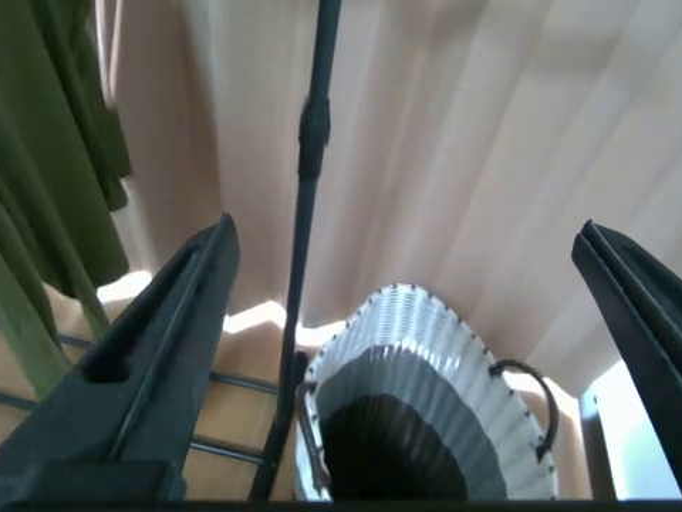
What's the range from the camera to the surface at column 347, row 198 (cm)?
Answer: 84.4
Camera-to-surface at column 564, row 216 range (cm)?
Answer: 84.0
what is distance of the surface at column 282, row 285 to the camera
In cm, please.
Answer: 109.1
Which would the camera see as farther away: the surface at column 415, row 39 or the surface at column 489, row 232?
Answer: surface at column 489, row 232
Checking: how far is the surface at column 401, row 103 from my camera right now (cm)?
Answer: 68.5
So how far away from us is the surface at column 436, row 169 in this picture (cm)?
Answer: 77.9
